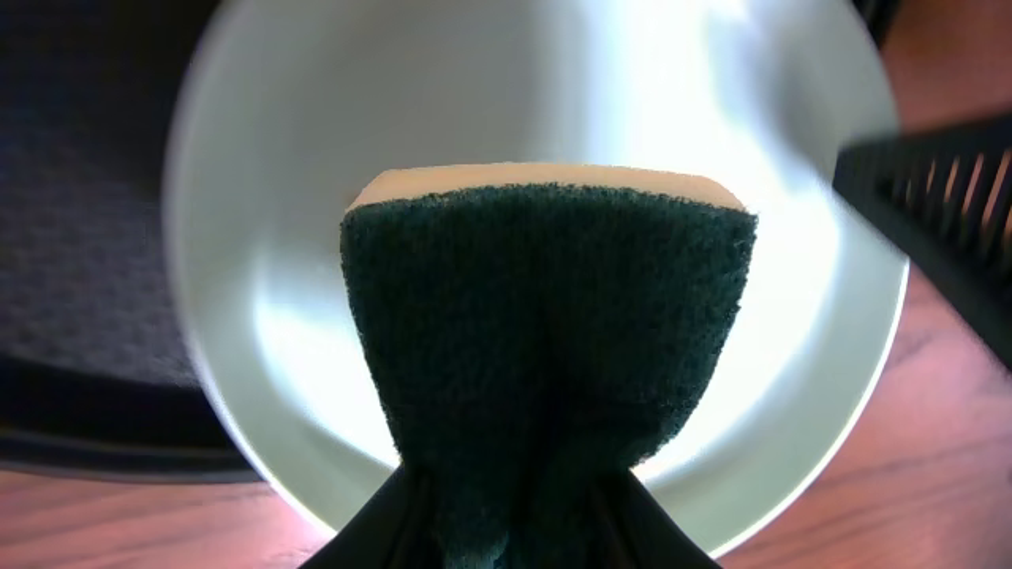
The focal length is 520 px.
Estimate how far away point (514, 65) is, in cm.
14.4
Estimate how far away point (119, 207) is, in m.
0.13
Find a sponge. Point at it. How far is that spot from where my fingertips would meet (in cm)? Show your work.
Where the fingertips would meet: at (504, 467), depth ≈ 9.5 cm
Sponge: at (546, 290), depth ≈ 7.1 cm
Ahead = object depth − fingertip depth = 7.1 − 9.5 = -2.4 cm
Right of the fingertips ≈ 0.6 cm
Down from the fingertips ≈ -3.3 cm
Total distance = √(ahead² + right² + down²) = √((-2.4)² + 0.6² + (-3.3)²) = 4.1 cm
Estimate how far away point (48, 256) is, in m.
0.12
